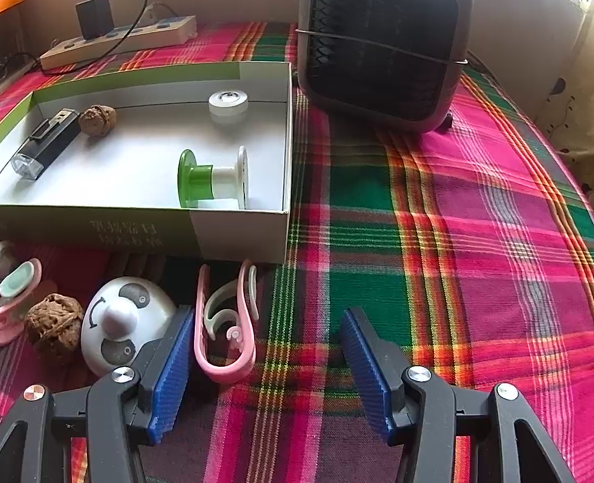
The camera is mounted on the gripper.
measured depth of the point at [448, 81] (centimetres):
17.0
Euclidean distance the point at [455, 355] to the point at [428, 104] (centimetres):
15.5
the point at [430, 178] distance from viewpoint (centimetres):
18.8
